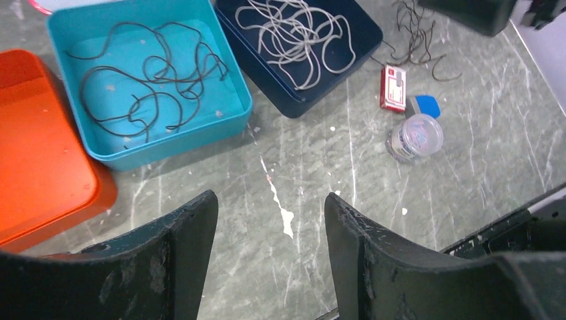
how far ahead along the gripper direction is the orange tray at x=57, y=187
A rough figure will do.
10 centimetres
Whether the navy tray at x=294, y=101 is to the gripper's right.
yes
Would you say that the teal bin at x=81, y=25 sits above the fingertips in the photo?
yes
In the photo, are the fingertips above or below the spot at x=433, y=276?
above
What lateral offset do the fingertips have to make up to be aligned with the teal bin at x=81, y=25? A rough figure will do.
left 24 centimetres
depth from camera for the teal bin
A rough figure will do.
34 centimetres
